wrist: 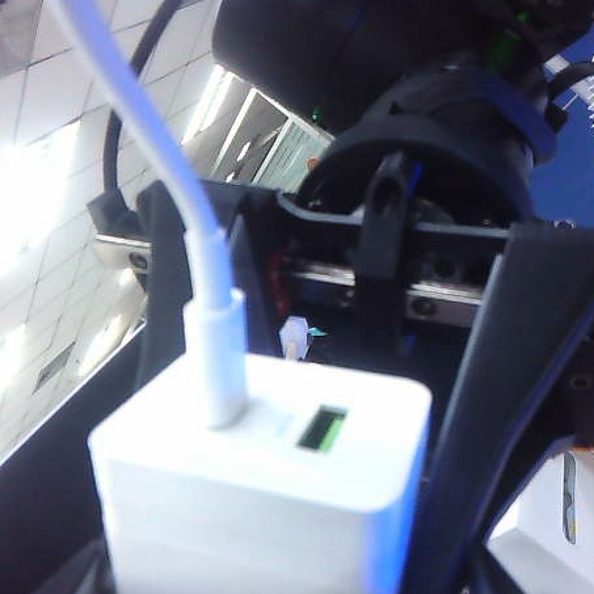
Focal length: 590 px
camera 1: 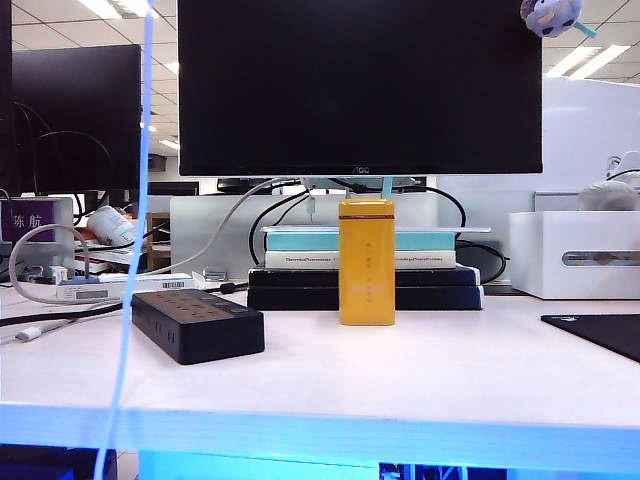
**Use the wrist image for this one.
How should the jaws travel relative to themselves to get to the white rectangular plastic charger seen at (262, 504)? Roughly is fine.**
Left 0 centimeters, then up 2 centimeters, then back 1 centimeter

